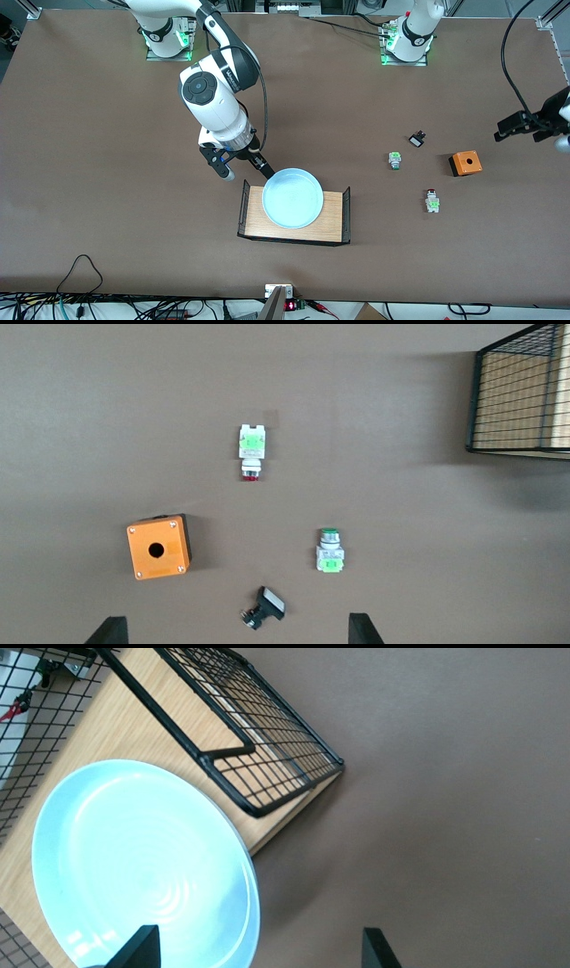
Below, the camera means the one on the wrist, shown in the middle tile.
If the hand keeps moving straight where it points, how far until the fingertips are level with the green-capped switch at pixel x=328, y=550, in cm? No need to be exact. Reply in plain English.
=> Along the gripper's pointing direction, the green-capped switch at pixel x=328, y=550 lies ahead of the fingertips by 40 cm.
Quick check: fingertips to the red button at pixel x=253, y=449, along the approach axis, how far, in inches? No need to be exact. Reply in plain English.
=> For the fingertips to be even with the red button at pixel x=253, y=449, the arm must advance 15 in.
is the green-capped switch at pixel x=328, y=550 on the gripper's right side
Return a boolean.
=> True
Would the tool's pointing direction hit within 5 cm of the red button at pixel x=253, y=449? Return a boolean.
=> False
